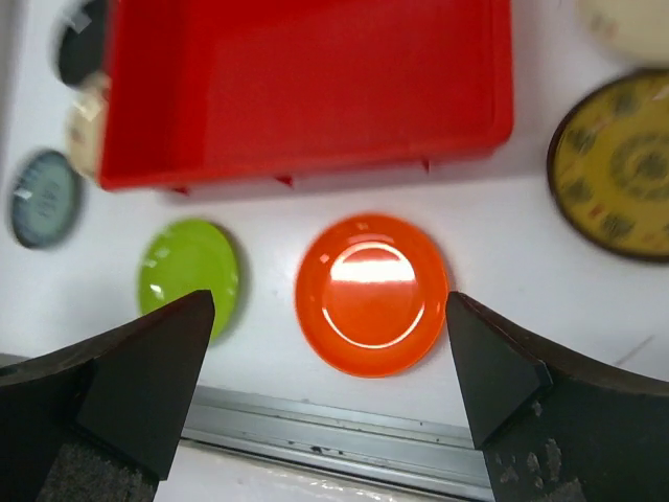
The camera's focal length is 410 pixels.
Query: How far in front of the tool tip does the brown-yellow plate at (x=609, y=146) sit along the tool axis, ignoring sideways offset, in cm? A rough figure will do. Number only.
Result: 19
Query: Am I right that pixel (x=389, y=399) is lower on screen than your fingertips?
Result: yes
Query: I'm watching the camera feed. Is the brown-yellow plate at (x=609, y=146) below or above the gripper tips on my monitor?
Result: above
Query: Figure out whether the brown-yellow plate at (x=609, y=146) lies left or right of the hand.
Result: right
